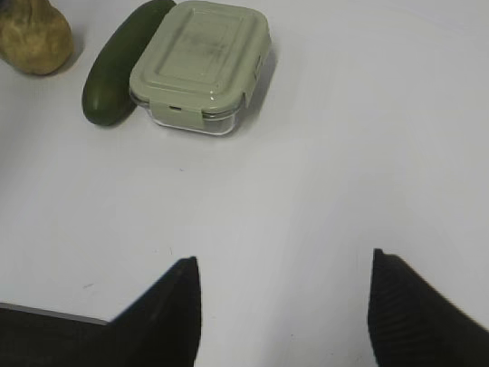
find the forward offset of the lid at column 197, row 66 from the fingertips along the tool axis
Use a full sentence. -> Ignoring sideways offset, the lid at column 197, row 66 is ahead of the fingertips along the tool axis by 0.312 m.
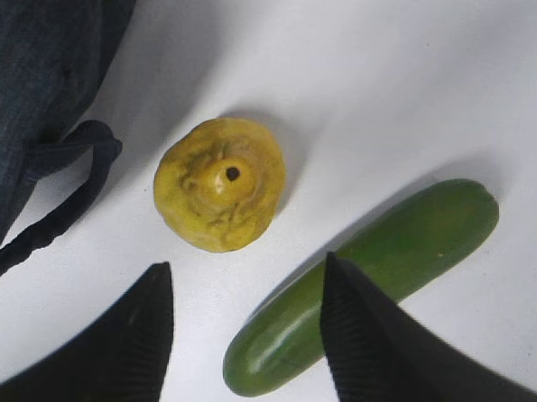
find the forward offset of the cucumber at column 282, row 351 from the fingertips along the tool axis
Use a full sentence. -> Ignoring sideways offset, the cucumber at column 282, row 351 is ahead of the fingertips along the tool axis by 0.088 m.
